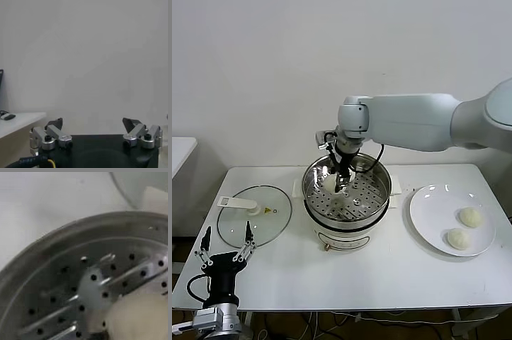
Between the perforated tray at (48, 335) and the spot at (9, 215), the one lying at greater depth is the spot at (9, 215).
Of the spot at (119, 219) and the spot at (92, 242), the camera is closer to the spot at (119, 219).
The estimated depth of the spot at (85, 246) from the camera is 0.300 m.
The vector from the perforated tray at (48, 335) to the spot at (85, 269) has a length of 0.081 m.
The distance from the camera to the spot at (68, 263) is 0.298 m.
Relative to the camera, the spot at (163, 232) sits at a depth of 0.260 m.
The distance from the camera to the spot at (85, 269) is 0.298 m.
